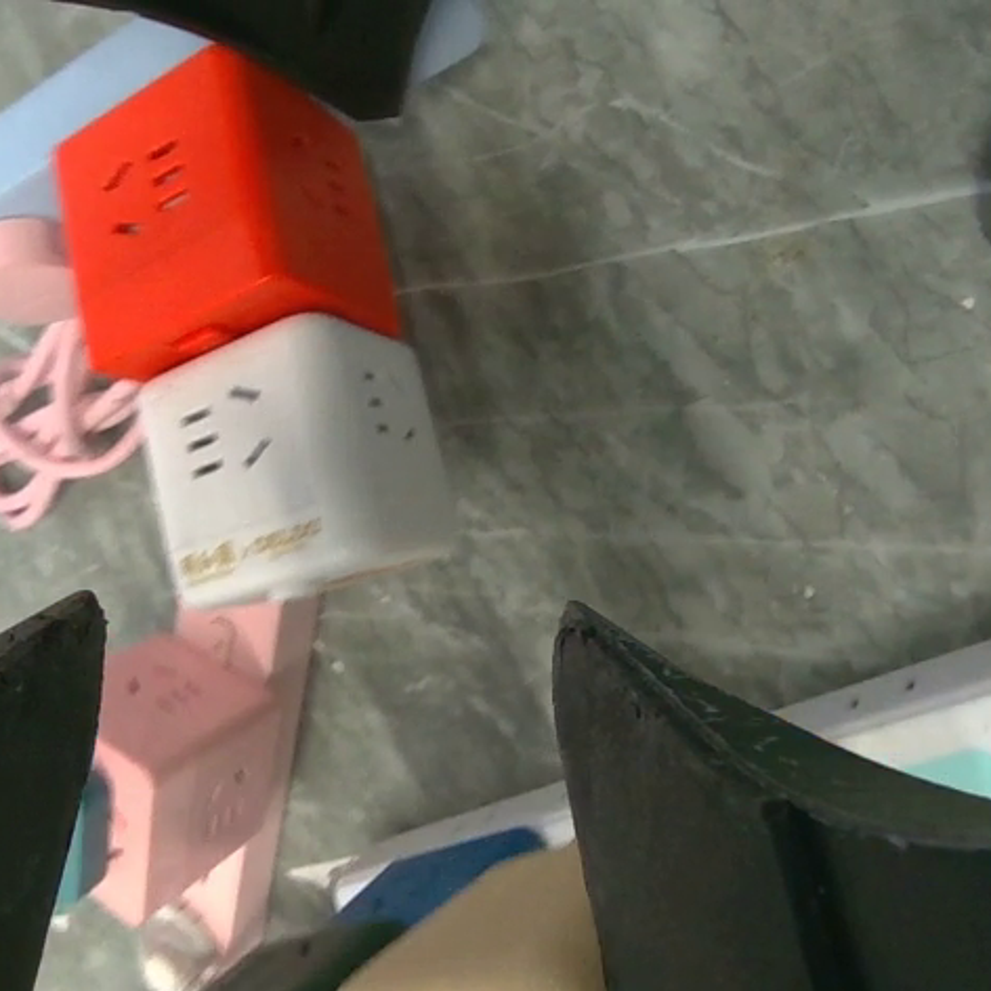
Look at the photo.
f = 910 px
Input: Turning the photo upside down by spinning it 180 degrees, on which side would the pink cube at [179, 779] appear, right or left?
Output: Right.
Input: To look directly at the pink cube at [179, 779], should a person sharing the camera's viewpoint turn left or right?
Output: Left.
